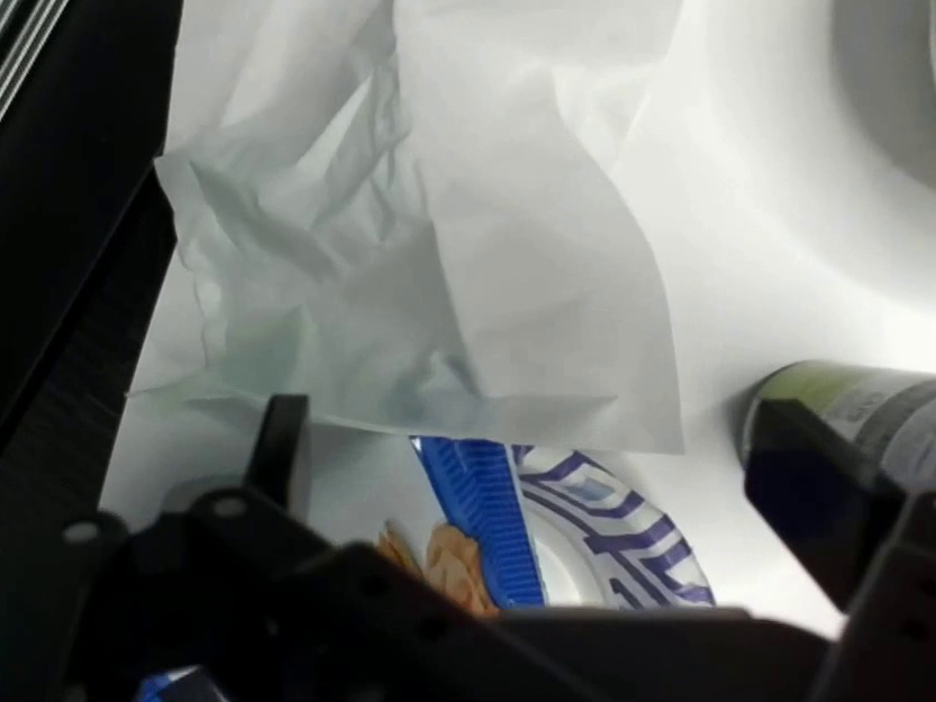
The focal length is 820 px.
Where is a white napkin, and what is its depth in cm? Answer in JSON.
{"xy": [418, 260], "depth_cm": 22.1}
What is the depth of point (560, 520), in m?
0.251
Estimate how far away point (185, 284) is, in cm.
28.1
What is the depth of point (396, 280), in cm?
22.7
